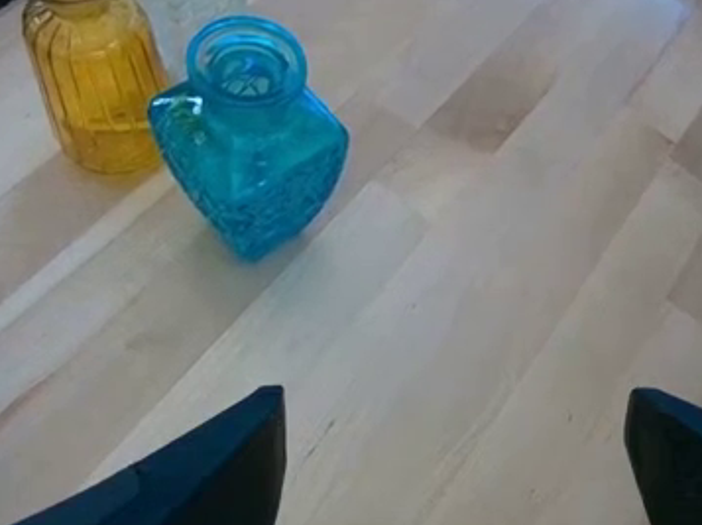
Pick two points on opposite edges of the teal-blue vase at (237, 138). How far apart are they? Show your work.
True size ≈ 7.5 cm
Endpoints: (175, 178), (312, 92)
Size in the image = √((312 − 175)² + (178 − 92)²) = 162 px
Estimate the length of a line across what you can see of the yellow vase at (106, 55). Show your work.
True size ≈ 5.6 cm
Endpoints: (38, 77), (155, 41)
Size in the image = √((155 − 38)² + (77 − 41)²) = 122 px
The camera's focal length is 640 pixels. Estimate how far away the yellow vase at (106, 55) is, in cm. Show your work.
Depth = focal length × true size ÷ size in the image = 640 × 5.6 ÷ 122 = 29.4 cm
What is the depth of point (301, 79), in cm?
25.9
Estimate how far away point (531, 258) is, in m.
0.39
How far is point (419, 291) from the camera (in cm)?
36.7
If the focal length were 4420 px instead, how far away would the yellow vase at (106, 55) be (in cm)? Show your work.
Depth = focal length × true size ÷ size in the image = 4420 × 5.6 ÷ 122 = 202.9 cm
